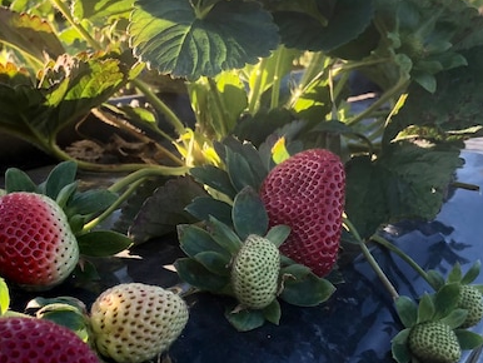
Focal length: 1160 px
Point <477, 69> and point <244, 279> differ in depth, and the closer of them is point <244, 279>.
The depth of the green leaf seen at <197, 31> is 45cm.
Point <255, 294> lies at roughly 40cm from the camera.
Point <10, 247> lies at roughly 39cm from the camera.
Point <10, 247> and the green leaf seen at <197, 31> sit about 12cm from each other.
